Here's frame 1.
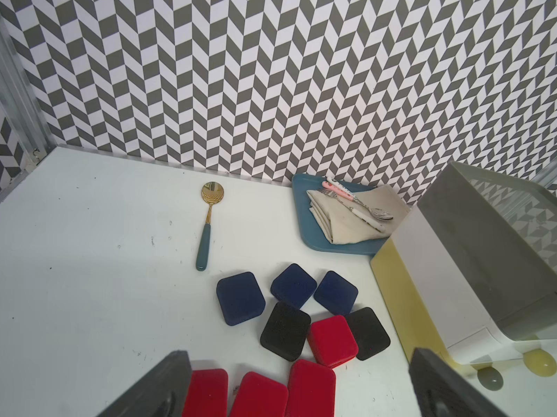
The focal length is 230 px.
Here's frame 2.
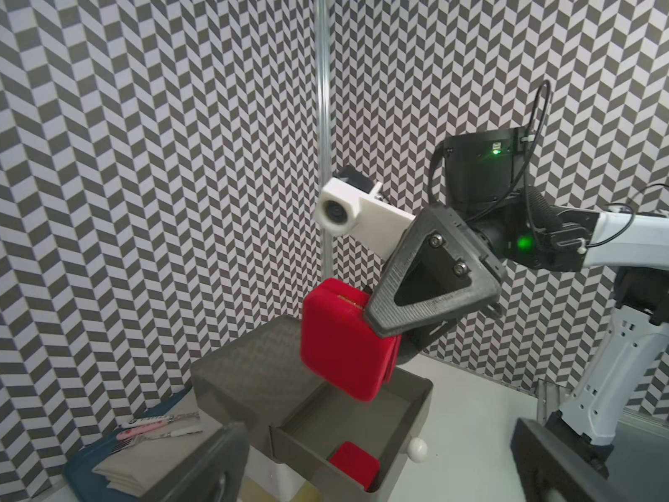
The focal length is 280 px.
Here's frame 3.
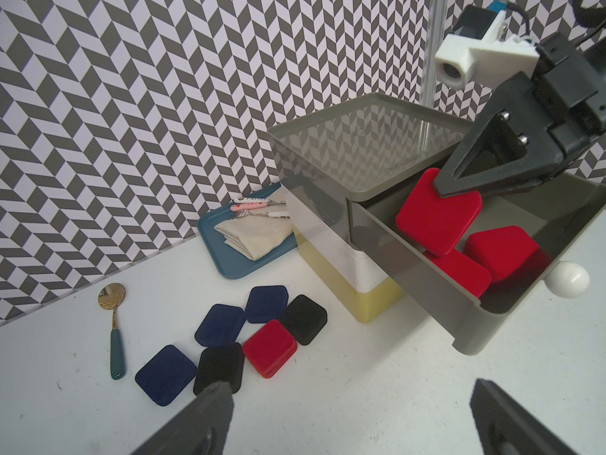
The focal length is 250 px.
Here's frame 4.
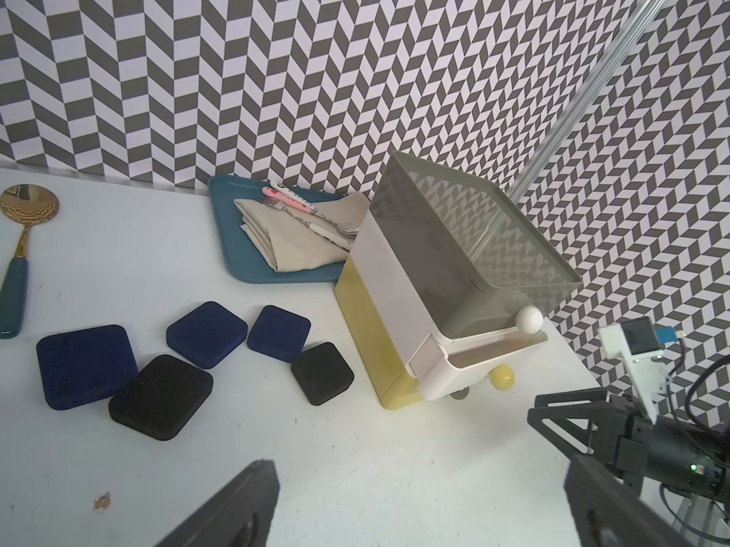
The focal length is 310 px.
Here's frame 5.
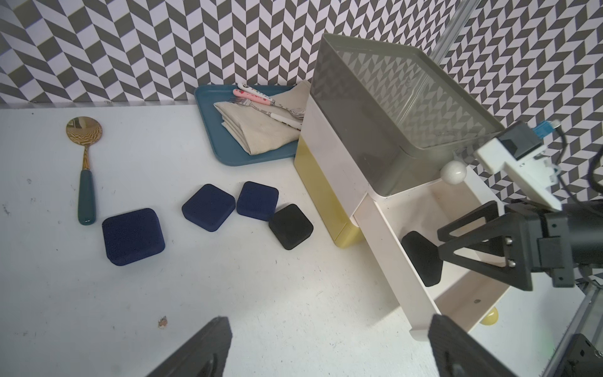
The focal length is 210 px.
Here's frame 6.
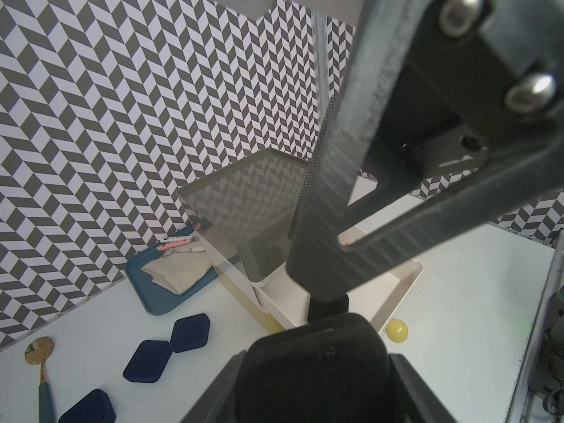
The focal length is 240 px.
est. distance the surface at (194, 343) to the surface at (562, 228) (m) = 0.82
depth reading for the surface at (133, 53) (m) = 0.50
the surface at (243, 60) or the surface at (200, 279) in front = surface at (200, 279)
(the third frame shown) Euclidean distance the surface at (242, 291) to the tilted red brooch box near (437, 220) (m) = 0.35
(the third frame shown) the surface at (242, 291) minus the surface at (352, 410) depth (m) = 0.17
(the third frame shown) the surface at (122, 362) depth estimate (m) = 0.40
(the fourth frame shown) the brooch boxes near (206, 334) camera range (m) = 0.35
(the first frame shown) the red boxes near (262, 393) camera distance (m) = 0.24
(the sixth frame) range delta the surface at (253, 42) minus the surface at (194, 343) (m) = 0.21
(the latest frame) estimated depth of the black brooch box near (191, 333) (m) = 0.43
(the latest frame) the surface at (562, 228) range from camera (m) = 0.47
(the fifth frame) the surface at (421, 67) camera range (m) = 0.35
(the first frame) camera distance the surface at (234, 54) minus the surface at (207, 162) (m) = -0.12
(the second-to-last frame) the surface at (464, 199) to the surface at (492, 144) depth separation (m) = 0.13
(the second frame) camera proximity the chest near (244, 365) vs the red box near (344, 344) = red box
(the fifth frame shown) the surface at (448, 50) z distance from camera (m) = 0.70
